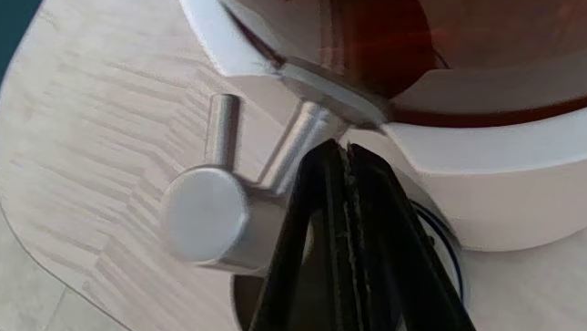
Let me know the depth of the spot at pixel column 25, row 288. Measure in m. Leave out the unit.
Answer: 1.446
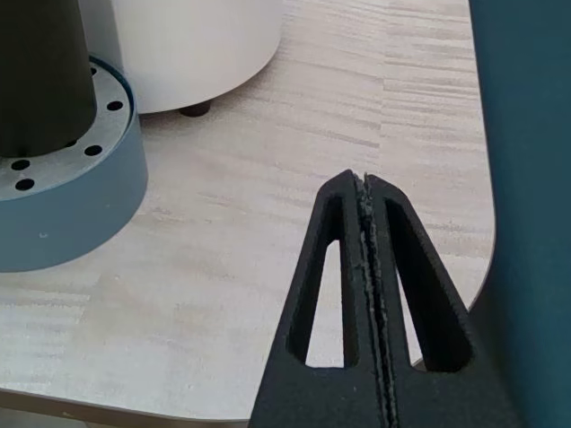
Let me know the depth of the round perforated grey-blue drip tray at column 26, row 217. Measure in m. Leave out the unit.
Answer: 0.264
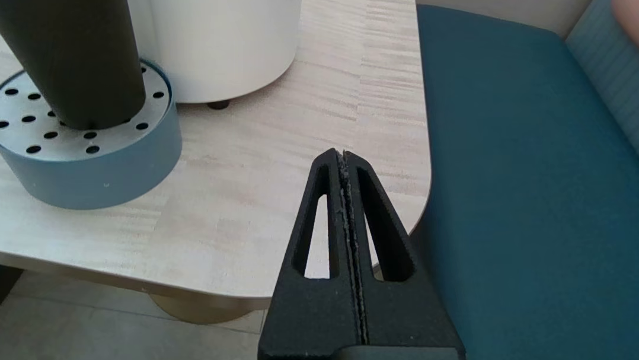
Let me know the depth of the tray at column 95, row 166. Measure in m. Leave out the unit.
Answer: 0.239
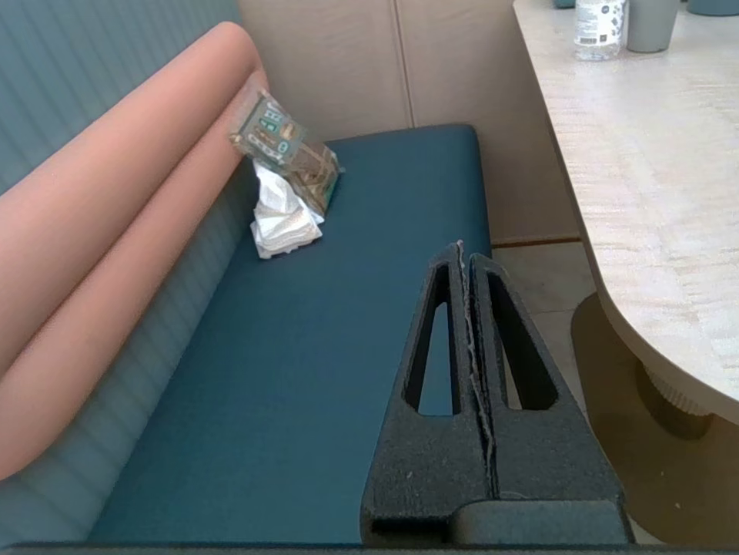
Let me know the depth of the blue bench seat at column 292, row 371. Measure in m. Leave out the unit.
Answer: 0.790
